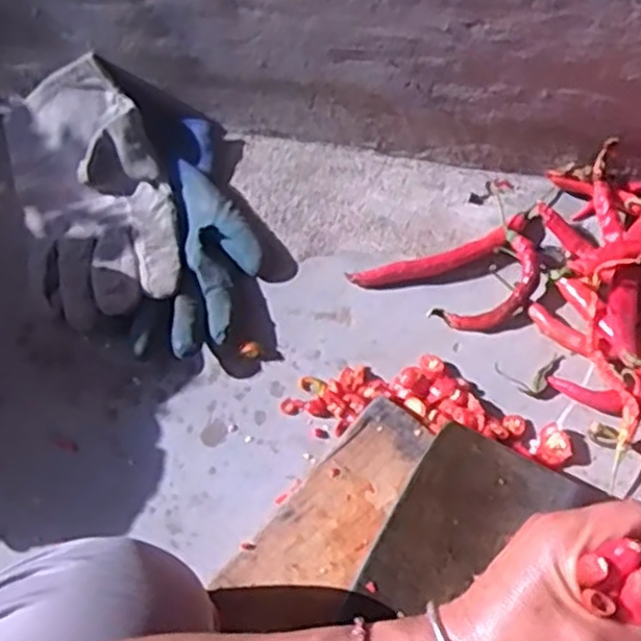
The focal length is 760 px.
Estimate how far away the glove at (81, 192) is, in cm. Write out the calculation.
Opposite edges: (69, 63), (121, 319)
Actual span ≈ 21.3 cm
Span in pixels = √((121 − 69)² + (319 − 63)²) = 261 px
Distance from the camera = focal length × actual span / span in pixels = 760 × 21.3 / 261 = 62.0 cm
